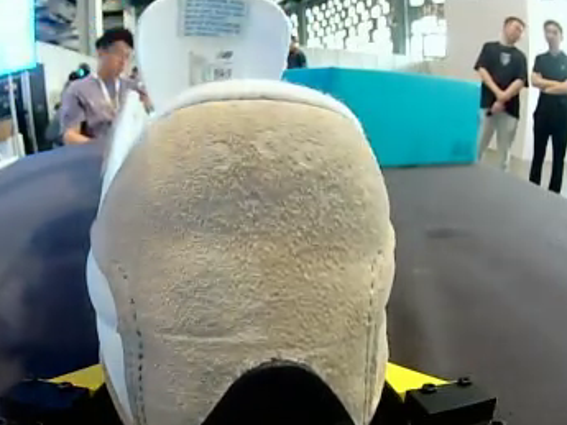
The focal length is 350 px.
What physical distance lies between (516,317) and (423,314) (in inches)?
2.55

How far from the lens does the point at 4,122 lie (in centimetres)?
292.1

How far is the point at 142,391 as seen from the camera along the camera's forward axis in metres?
0.061

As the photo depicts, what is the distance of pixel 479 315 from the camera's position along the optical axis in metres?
0.175

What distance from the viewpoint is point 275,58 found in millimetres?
164

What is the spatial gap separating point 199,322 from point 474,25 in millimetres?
5990

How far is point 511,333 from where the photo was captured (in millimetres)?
157

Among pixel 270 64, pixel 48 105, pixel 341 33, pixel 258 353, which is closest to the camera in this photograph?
pixel 258 353

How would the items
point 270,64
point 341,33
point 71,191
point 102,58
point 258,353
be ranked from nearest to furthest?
point 258,353, point 270,64, point 71,191, point 102,58, point 341,33

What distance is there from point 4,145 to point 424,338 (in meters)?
4.355

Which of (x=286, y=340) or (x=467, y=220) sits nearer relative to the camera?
(x=286, y=340)

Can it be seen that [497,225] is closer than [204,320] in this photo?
No

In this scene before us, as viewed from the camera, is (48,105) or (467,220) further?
(48,105)

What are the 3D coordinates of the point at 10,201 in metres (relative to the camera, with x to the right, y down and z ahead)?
(-0.394, -0.024, 0.390)

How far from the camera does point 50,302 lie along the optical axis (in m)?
0.181

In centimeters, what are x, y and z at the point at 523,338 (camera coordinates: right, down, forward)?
(13.8, 6.7, 15.2)

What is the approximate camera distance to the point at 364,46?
6098mm

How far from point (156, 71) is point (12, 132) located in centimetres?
437.9

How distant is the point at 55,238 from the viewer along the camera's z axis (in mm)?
270

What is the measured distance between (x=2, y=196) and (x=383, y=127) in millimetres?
593

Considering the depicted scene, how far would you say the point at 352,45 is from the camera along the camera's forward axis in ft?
20.701

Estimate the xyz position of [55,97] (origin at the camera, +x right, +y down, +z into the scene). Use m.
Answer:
(-3.401, -1.831, 4.215)

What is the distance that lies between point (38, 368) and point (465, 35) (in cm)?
604.8
